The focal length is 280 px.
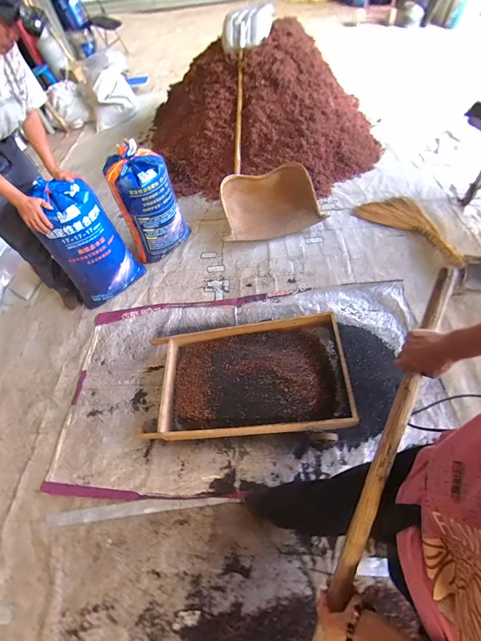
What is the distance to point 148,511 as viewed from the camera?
3.701ft

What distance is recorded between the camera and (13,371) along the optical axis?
1.492 m

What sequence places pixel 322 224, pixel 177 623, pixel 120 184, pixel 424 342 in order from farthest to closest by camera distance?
1. pixel 322 224
2. pixel 120 184
3. pixel 177 623
4. pixel 424 342

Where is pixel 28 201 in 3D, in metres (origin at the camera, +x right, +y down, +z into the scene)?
(-0.898, -0.503, 1.177)

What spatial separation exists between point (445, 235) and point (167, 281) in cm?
172.4

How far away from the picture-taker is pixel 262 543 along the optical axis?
1.053m

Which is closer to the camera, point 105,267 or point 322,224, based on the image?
point 105,267

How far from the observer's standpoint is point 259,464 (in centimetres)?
118.6

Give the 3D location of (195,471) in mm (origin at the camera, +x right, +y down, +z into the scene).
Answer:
(-193, 648, 1194)

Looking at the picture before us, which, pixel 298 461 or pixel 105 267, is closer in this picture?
pixel 298 461

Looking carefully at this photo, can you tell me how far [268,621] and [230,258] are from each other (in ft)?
5.443

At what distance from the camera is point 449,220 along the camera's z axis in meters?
1.731

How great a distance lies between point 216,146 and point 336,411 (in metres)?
2.005

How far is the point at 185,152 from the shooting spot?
2203 millimetres

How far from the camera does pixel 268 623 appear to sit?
0.921m

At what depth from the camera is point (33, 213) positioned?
1191 millimetres

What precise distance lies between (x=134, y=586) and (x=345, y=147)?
9.042ft

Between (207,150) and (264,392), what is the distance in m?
1.866

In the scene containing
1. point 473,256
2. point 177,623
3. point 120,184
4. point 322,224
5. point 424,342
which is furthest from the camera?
point 322,224

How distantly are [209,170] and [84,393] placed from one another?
5.869 ft

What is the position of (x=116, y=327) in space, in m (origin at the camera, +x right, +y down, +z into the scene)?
(-0.719, 0.042, 1.611)

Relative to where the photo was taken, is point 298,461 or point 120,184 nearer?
point 298,461

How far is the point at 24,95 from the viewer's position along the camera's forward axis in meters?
1.102
